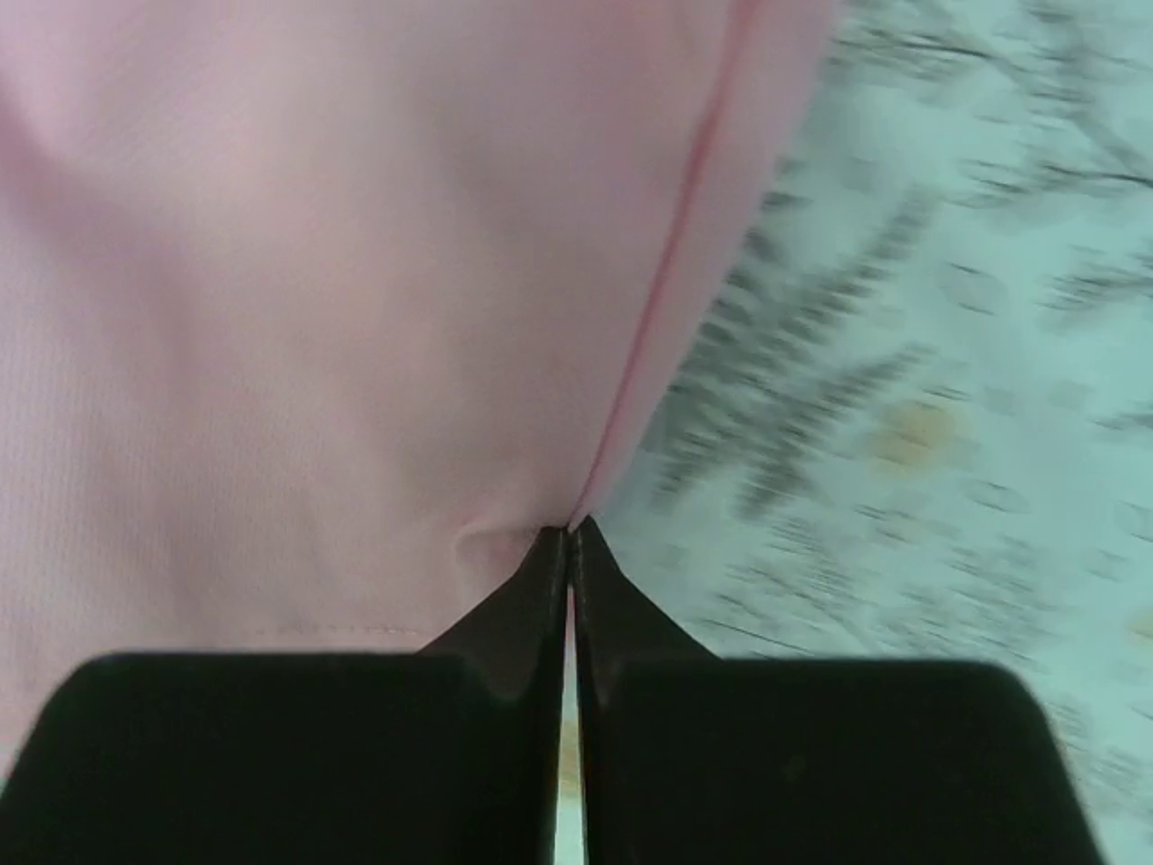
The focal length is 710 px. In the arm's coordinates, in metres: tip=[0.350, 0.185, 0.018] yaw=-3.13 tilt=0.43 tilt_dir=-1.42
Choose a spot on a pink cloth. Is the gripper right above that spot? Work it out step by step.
Pink cloth: at (363, 269)
Spot straight below the gripper: (571, 527)
Offset right in the picture ≈ -0.037 m
Offset up in the picture ≈ 0.055 m
Picture right, in the arm's axes = (cos(yaw), sin(yaw)) = (cos(-3.13), sin(-3.13)) = (-1.000, -0.012)
Picture up, in the arm's axes = (-sin(yaw), cos(yaw)) = (0.012, -1.000)
Move = offset right × picture right + offset up × picture up = -0.037 × (-1.000, -0.012) + 0.055 × (0.012, -1.000) = (0.038, -0.055) m
Target = tip + move = (0.350, 0.185) + (0.038, -0.055) = (0.388, 0.130) m
Length of the move = √(0.038² + (-0.055)²) = 0.067 m
Lined up (within 0.02 m)? 0.067 ≥ 0.02, so no
